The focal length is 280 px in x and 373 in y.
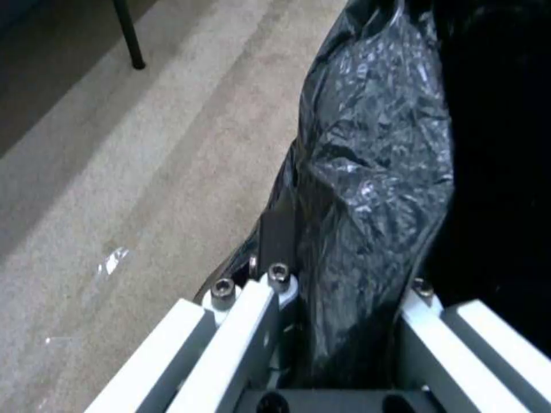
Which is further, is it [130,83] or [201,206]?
[130,83]

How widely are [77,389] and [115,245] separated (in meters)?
0.162

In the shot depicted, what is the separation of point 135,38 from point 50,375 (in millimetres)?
526

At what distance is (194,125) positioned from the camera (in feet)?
1.928

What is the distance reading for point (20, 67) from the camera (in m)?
0.638

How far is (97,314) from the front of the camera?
410 mm

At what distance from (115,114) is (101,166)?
10.9 cm

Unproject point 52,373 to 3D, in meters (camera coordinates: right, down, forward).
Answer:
(-0.297, 0.169, 0.372)

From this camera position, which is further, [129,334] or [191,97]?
[191,97]

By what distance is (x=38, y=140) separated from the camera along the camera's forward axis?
1.793 feet

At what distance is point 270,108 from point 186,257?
31.1 cm

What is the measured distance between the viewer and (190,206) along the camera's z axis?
501mm

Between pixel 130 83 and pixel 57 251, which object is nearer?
pixel 57 251

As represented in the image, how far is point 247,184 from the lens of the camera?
1.738ft

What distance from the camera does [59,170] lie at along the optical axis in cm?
51.8

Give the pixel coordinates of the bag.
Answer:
(368, 172)

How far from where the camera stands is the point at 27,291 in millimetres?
418

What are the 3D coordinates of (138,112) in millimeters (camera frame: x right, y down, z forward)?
(-290, -149, 595)
